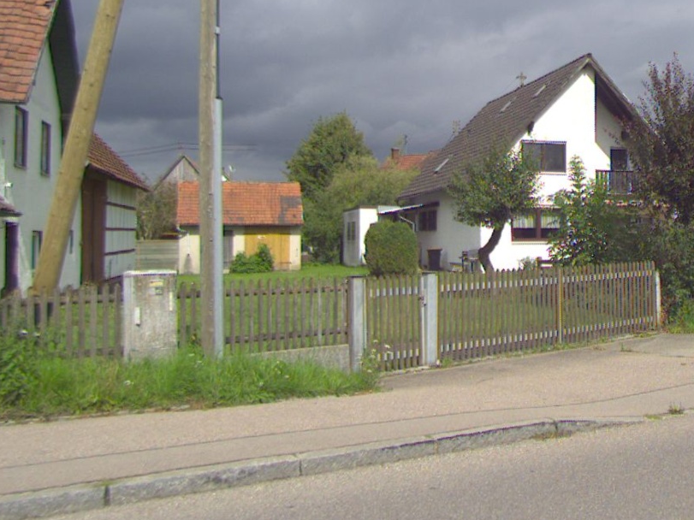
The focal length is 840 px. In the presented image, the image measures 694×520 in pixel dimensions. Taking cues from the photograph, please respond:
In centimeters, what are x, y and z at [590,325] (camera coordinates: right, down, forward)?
(419, 109, 1411)

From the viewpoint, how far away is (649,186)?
15784mm

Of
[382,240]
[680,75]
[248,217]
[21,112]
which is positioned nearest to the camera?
[680,75]

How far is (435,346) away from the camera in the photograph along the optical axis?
11770 millimetres

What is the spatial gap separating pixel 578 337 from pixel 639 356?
2939 millimetres

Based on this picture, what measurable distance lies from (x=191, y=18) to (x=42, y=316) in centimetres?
328

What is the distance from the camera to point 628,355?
398 inches

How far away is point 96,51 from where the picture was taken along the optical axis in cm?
940

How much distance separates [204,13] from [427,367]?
478cm

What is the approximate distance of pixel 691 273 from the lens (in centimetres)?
1474

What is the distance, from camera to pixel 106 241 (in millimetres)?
32317

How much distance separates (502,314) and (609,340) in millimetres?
1635

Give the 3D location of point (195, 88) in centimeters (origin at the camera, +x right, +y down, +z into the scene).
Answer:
(-156, -176, 936)

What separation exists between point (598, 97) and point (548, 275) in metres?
26.3

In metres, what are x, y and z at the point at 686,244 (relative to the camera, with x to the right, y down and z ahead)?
(6.25, -0.25, 14.73)

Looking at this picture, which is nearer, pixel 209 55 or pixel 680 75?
pixel 209 55

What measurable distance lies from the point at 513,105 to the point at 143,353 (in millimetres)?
30731

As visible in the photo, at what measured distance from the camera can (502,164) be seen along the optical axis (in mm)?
20152

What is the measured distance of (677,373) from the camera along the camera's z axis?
8346mm

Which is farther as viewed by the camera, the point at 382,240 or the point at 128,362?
the point at 382,240

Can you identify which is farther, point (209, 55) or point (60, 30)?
point (60, 30)

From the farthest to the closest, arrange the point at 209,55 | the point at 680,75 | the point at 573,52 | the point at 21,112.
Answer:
1. the point at 573,52
2. the point at 21,112
3. the point at 680,75
4. the point at 209,55

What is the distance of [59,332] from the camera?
29.1 ft
